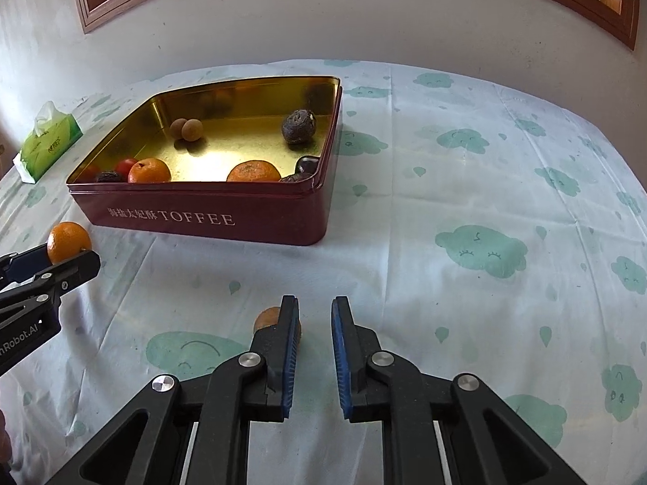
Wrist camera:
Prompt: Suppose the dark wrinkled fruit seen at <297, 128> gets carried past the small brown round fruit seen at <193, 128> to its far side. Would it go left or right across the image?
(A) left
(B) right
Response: A

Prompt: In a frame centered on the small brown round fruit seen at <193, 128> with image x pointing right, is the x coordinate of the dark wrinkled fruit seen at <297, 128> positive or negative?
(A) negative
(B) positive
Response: B

